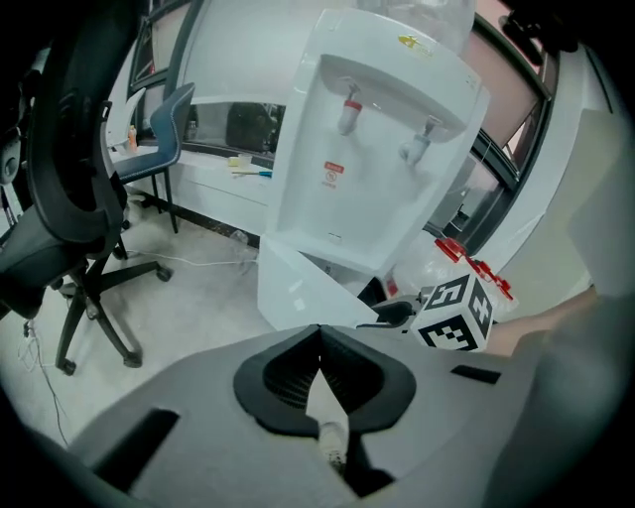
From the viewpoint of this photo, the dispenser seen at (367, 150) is 217 millimetres away.
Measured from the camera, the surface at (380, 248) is 318 millimetres away.
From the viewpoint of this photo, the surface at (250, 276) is 692 millimetres away.
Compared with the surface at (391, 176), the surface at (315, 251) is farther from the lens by 91 millimetres.
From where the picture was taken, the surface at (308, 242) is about 328 millimetres away.
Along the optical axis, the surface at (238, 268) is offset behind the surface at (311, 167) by 454 millimetres.
